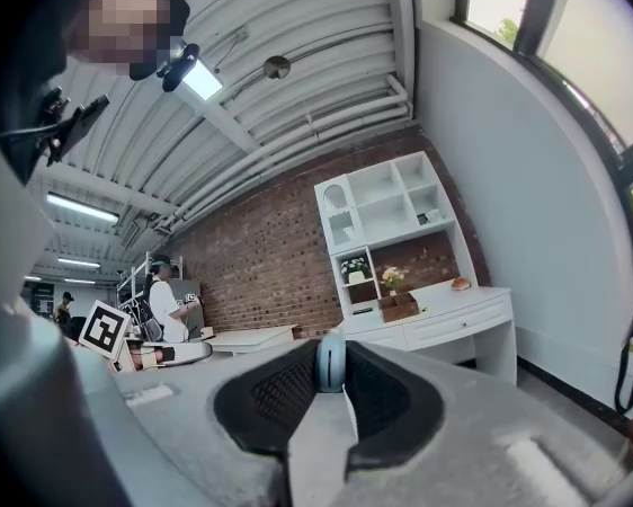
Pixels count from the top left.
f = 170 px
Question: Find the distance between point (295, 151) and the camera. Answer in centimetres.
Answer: 172.7 cm

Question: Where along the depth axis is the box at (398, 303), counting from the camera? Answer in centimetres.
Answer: 83.7 cm

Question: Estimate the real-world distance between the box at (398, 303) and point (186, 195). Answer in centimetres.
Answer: 335.3 cm

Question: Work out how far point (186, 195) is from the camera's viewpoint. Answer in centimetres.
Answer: 245.7 cm

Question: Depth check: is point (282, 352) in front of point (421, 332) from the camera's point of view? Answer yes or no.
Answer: yes

